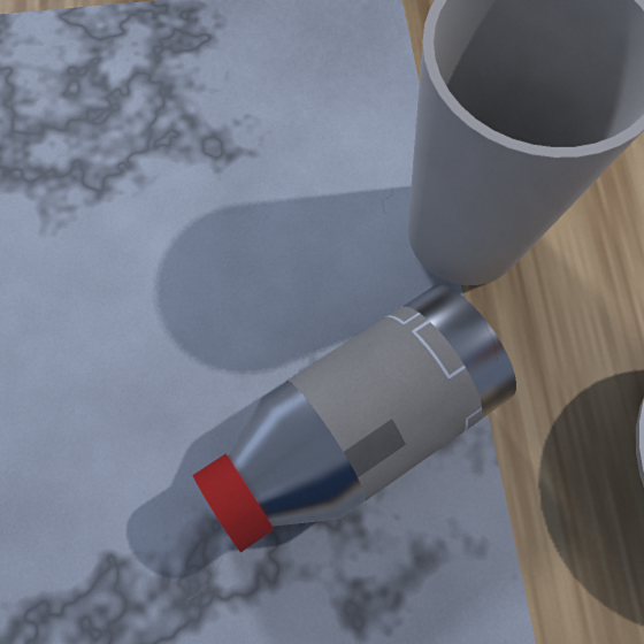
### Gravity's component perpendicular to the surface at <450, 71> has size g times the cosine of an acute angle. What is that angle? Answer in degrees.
85

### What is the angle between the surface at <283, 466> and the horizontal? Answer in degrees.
29

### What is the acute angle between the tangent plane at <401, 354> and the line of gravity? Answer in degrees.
76

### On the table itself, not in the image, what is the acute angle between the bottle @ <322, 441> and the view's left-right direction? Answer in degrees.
34

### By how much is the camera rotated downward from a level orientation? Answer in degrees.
70

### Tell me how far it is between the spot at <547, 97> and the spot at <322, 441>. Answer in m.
0.142

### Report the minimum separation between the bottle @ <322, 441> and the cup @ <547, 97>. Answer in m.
0.015

